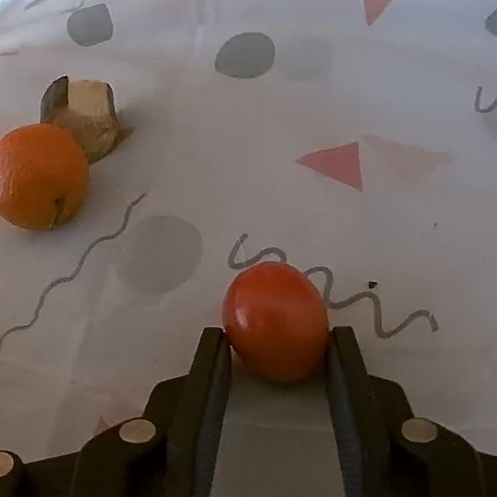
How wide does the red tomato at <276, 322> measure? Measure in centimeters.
~2.5 centimeters.
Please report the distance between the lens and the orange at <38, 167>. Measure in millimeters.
~145 millimeters.
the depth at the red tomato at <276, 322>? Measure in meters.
~0.109 meters.
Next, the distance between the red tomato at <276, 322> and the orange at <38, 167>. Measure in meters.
~0.098 meters.
